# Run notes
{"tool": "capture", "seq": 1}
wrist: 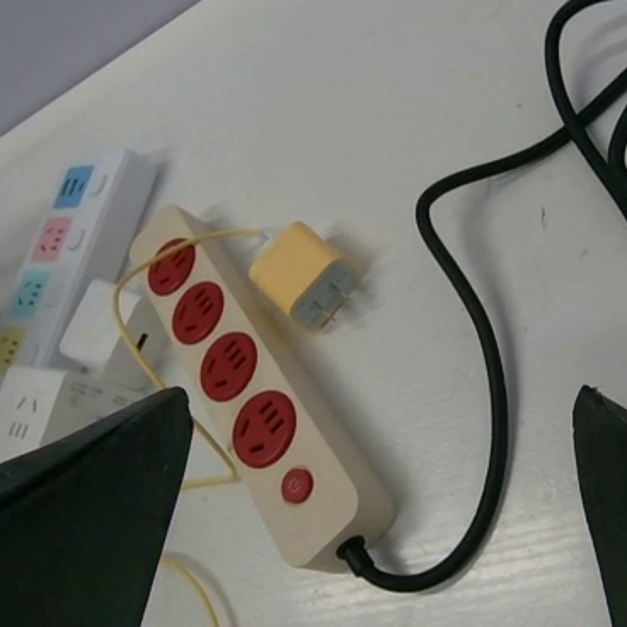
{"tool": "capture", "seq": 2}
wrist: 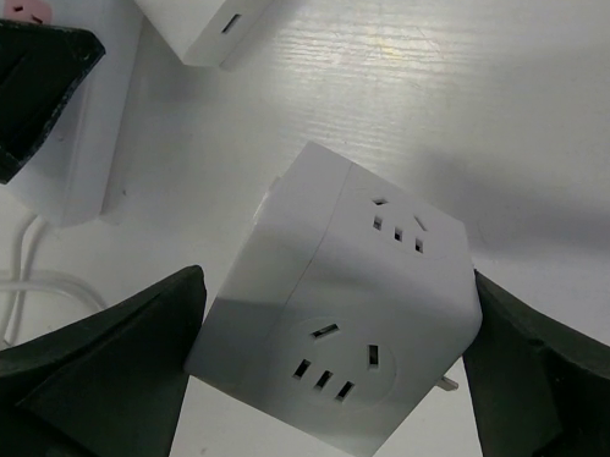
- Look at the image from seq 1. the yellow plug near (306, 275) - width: 5.1cm
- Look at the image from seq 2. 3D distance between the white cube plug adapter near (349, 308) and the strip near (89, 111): 21.7cm
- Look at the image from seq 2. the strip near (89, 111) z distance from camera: 25.9cm
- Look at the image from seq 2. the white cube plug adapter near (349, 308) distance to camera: 11.5cm
